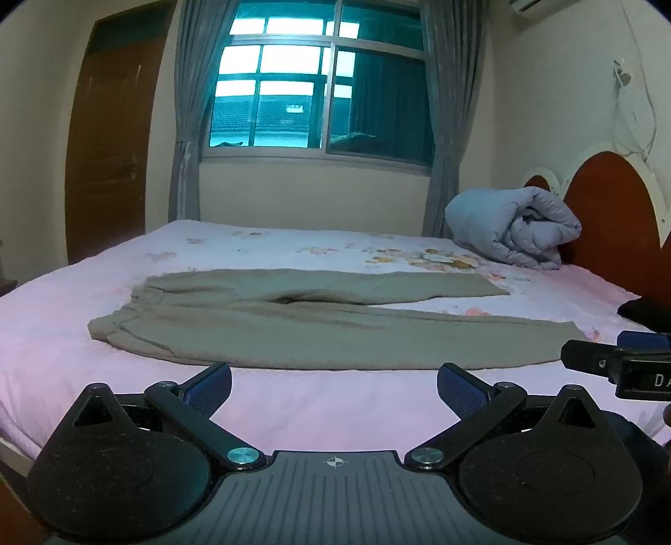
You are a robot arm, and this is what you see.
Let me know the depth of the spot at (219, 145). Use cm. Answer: ~188.7 centimetres
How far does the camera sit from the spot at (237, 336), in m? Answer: ~0.410 metres
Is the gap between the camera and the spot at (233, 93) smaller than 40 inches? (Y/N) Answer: N
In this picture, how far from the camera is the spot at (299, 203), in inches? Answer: ~77.2 inches
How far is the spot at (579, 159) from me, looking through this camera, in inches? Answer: ~42.1 inches
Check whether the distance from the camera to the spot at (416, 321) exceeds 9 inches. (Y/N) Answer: Y
